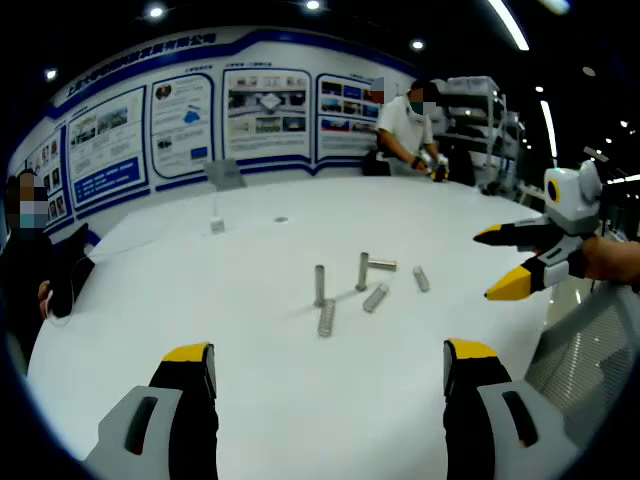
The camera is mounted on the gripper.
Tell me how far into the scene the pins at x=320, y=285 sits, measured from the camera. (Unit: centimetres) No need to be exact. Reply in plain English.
The pins at x=320, y=285 sit about 26 centimeters away.
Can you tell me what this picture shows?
A wide-angle view shows small metal cylinders and springs on a white table, with yellow-tipped gripper fingers in front and people and display panels around the room.
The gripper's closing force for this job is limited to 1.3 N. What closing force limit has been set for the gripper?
The closing force limit is 1.3 N.
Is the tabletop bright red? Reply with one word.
No
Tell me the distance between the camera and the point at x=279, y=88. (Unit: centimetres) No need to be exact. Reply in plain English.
Around 175 centimeters.
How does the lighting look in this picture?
The white table is brightly lit, while the ceiling and the edges of the picture are dark.
